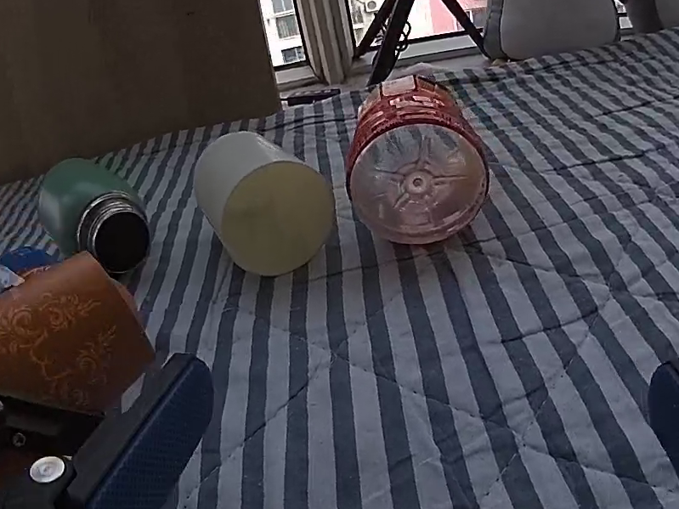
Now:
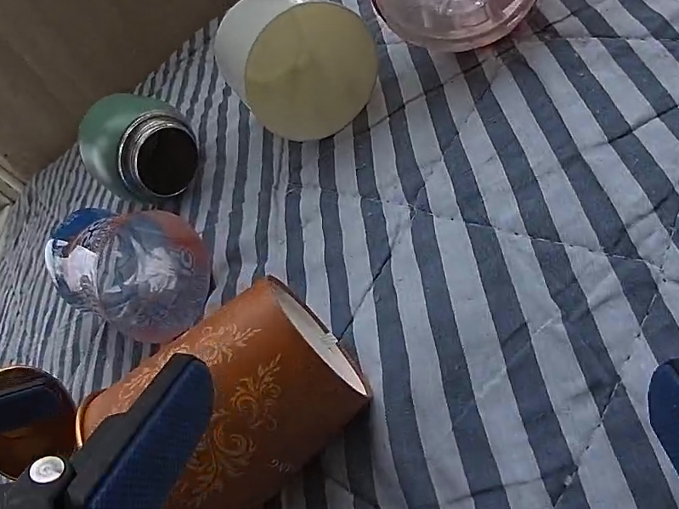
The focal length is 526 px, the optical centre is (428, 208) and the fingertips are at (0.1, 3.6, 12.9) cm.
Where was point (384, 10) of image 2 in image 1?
[352, 193]
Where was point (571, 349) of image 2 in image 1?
[444, 481]
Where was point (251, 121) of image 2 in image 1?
[201, 236]
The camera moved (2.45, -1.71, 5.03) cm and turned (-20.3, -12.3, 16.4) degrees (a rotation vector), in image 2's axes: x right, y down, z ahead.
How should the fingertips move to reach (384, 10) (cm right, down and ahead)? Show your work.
Match in image 1: (352, 193)
Lens distortion: small
Corrected for the turn = (352, 193) rotated by (20.3, 12.3, -16.4) degrees = (435, 7)
Shift in x = 435 - 384 = 51 px
Pixels from centre = 435 - 428 = 7 px
Depth = (focal length * move right - pixels from centre * move ahead) / shift = (526 * 2.45 - 7 * 5.03) / 51 = (1288.7 - 35.21) / 51 = 1253.49 / 51 = 24.6 cm
Right of the camera ~ -2.2 cm
Down from the camera ~ -9.7 cm
Offset = (right, down, depth) - fingertips = (-2.2, -9.7, 24.6) - (0.1, 3.6, 12.9) = (-2.3, -13.3, 11.7) cm
If I closed now, would that point be between the fingertips? no
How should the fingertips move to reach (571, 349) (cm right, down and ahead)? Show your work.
Match in image 1: (444, 481)
Lens distortion: too large to triangulate
Depth ~ 15.2 cm
Right of the camera ~ 4.4 cm
Down from the camera ~ 4.3 cm
Offset = (right, down, depth) - fingertips = (4.4, 4.3, 15.2) - (0.1, 3.6, 12.9) = (4.3, 0.7, 2.3) cm
If I closed now, would that point be between the fingertips? no
